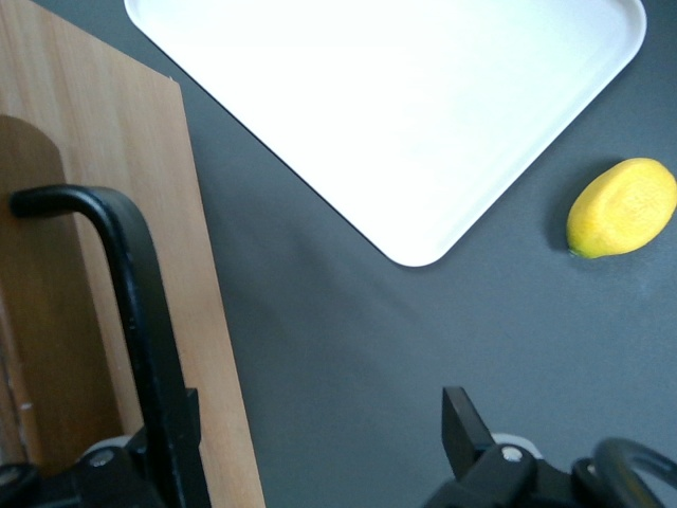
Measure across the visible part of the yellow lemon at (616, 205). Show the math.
Actual span ≈ 6.1 cm
Edges: (597, 176), (643, 246)
Apparent span = √((643 − 597)² + (246 − 176)²) = 84 px
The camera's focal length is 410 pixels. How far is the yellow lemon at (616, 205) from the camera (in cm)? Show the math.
Depth = focal length × actual span / apparent span = 410 × 6.1 / 84 = 29.8 cm
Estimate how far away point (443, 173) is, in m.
0.35
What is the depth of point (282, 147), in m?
0.37
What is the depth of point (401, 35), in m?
0.34
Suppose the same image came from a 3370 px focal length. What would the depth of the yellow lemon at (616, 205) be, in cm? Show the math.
Depth = focal length × actual span / apparent span = 3370 × 6.1 / 84 = 244.7 cm
